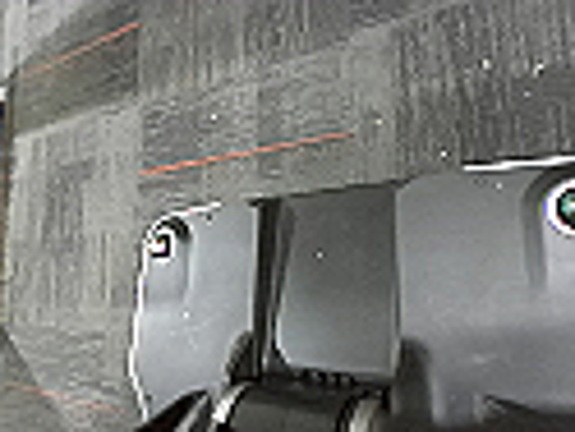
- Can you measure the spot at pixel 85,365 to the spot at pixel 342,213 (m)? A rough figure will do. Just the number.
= 0.97
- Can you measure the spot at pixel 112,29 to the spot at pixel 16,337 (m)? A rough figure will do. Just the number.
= 1.05
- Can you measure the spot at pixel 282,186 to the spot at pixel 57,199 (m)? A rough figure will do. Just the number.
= 0.83
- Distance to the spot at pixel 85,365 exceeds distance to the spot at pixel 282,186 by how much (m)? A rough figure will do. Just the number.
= 0.25
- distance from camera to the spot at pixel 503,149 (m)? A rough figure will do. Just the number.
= 0.67
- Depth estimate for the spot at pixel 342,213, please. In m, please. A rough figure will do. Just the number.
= 0.53
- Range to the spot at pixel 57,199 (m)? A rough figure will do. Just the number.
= 1.26
